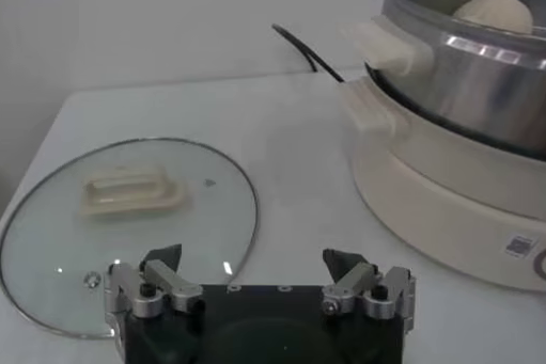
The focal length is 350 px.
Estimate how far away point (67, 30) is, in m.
0.57
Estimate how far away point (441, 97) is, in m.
0.27
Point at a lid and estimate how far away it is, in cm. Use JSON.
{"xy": [60, 244], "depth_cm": 36.9}
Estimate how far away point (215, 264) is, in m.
0.35
